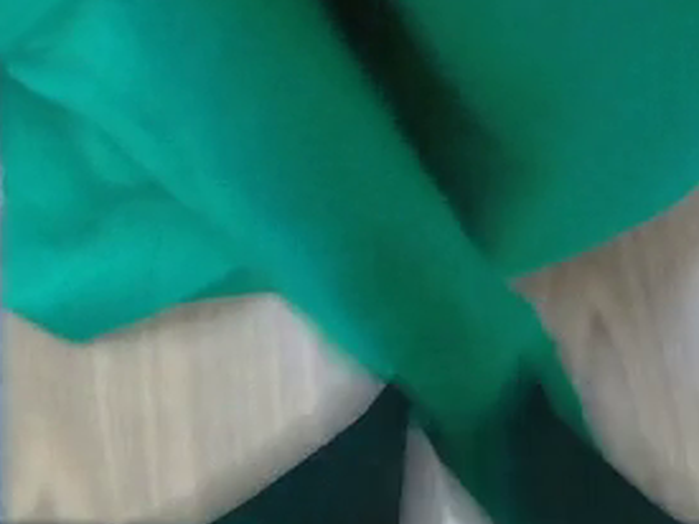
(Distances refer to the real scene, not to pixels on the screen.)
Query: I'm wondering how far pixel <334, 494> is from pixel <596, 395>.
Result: 19.4 centimetres.
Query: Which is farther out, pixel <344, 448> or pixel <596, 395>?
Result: Pixel <596, 395>.
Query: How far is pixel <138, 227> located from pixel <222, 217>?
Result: 2.6 centimetres.
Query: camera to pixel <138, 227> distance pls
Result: 30.1 centimetres.
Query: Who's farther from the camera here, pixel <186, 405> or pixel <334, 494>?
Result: Pixel <186, 405>.
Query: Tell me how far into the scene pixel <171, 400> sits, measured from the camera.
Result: 30.9 centimetres.
